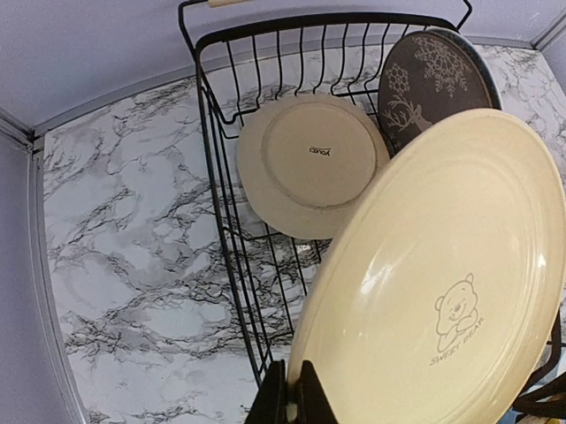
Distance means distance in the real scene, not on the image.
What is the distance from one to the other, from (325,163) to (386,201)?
24.7 cm

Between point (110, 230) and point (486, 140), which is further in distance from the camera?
point (110, 230)

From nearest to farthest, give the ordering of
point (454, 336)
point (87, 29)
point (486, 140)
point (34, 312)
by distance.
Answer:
point (486, 140) < point (454, 336) < point (87, 29) < point (34, 312)

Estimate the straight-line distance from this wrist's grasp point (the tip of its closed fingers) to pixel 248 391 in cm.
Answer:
29.9

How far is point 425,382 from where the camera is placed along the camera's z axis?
133 millimetres

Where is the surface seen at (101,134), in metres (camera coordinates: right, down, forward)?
(-0.292, -0.131, 0.391)

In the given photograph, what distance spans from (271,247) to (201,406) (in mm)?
234

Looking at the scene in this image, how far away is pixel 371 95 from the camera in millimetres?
421

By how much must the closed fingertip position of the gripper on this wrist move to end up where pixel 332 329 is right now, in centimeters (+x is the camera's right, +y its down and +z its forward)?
(1.5, -1.3, 1.0)

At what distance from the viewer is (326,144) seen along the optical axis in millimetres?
344

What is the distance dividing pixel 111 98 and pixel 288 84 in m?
0.29

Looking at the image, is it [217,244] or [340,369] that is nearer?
[340,369]

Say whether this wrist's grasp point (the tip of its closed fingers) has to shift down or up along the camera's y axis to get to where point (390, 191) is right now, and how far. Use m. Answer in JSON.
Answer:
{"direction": "up", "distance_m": 0.062}

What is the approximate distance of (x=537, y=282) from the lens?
149 millimetres

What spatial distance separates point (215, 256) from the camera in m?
0.37

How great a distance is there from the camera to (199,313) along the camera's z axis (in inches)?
13.86

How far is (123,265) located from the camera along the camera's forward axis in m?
0.36

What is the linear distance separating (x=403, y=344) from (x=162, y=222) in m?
0.34

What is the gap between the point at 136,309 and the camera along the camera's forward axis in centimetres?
34.8

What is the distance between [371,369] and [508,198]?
112 mm

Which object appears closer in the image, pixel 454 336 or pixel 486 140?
pixel 486 140

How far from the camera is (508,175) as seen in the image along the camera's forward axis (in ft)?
0.40

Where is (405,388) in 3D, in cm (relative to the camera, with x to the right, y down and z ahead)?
(6.0, 8.6, 12.7)

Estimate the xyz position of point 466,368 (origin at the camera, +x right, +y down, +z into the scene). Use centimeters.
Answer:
(10.9, 9.2, 14.4)

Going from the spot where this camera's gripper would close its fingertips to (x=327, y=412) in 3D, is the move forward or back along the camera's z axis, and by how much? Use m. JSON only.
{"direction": "back", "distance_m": 0.032}

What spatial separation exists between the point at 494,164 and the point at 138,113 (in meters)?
0.45

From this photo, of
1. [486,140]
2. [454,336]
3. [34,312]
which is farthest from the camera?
[34,312]
